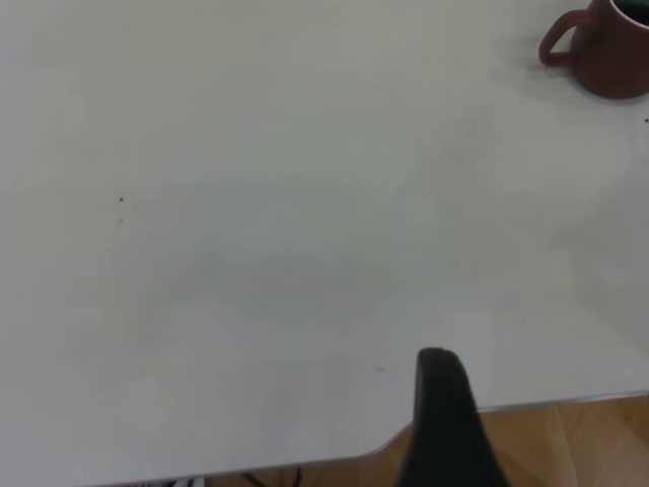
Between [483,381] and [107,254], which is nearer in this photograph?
[483,381]

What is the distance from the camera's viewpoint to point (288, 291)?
501mm

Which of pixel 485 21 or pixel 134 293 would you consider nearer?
pixel 134 293

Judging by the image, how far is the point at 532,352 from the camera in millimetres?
474

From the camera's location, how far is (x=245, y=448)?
0.446 m

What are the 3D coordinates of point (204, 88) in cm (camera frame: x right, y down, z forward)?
(-12.2, -15.6, 60.0)

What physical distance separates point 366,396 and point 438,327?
3.10 inches

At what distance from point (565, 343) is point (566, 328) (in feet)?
0.041

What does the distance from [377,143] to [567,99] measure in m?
0.185

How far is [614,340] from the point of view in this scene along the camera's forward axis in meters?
0.478

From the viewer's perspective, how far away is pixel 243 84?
60.1cm

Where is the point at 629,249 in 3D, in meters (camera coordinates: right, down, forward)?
(0.244, -0.002, 0.514)

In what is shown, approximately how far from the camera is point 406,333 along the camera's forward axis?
1.585ft

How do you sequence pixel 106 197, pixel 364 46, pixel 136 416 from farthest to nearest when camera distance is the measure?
pixel 364 46 > pixel 106 197 > pixel 136 416

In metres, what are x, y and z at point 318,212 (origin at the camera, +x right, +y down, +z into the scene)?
(-0.011, -0.033, 0.535)

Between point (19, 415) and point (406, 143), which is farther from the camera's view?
point (406, 143)

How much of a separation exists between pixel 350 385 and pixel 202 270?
154 mm

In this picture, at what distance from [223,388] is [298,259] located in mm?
120

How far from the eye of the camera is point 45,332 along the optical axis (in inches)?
19.23

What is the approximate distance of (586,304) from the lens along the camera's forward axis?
1.614 feet

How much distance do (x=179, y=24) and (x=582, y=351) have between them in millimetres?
490

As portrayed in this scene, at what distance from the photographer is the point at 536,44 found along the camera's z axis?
620 mm

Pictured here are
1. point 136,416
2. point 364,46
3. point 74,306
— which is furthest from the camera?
point 364,46
